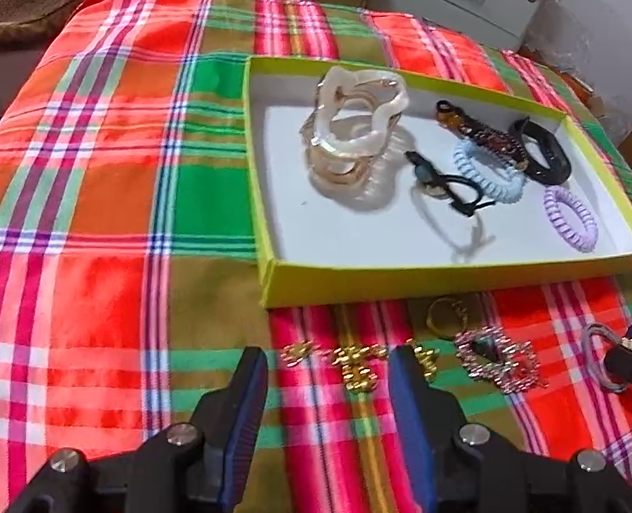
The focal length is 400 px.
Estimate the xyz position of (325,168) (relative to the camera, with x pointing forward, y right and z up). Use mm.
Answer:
(195, 4, 43)

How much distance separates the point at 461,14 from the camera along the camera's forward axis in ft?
2.578

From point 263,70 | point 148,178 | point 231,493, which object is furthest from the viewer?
point 263,70

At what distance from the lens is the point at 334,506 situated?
132 millimetres

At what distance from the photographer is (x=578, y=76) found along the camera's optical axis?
1.048 meters

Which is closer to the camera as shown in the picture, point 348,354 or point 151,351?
point 151,351

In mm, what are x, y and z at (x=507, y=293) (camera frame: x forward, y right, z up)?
(207, 107, -21)

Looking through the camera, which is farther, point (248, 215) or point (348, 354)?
point (248, 215)

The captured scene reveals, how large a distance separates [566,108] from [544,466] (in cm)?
44.1

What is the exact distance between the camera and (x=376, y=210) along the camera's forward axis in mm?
212

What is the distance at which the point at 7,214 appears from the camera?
158mm

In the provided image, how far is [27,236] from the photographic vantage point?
15.6cm

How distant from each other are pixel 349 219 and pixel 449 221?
6.2 cm

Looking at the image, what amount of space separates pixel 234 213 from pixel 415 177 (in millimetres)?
111

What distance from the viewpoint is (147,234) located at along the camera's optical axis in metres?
0.174

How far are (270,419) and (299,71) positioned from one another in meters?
0.200

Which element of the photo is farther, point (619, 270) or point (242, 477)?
point (619, 270)

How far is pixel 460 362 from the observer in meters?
0.178

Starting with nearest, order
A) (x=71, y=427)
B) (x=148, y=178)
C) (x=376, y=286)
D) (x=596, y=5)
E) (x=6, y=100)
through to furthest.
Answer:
(x=71, y=427), (x=376, y=286), (x=148, y=178), (x=6, y=100), (x=596, y=5)

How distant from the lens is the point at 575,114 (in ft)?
1.241

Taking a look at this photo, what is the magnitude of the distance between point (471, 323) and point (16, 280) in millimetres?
219

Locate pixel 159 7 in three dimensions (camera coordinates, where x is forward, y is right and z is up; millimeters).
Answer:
(287, -141, 220)

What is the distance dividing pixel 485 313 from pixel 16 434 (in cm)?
22.5
